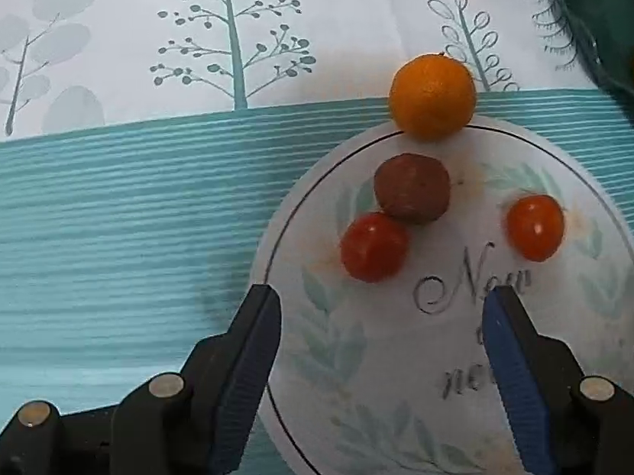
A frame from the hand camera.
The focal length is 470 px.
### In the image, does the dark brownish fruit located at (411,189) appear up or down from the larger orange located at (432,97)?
Down

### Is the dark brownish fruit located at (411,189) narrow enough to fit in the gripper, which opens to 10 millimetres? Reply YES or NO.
NO

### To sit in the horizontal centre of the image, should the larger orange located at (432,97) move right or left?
Left

